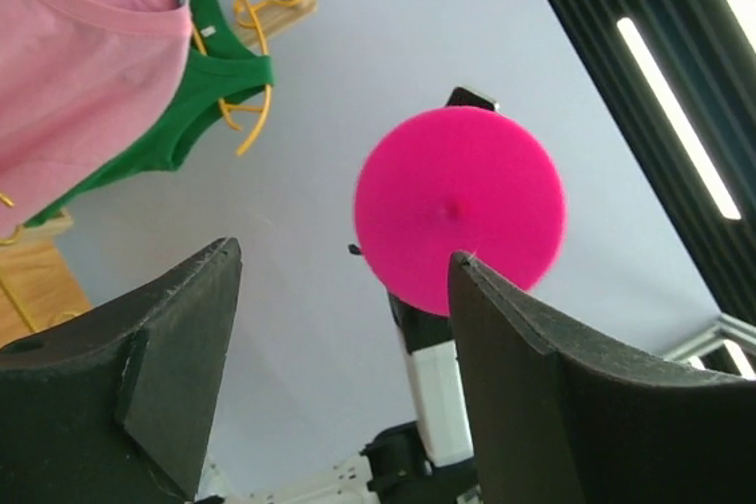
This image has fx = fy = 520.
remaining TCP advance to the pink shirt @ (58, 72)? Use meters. approx. 0.241 meters
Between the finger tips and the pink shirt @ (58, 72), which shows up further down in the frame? the finger tips
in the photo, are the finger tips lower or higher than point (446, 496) higher
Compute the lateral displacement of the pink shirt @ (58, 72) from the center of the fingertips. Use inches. 8.9 inches left
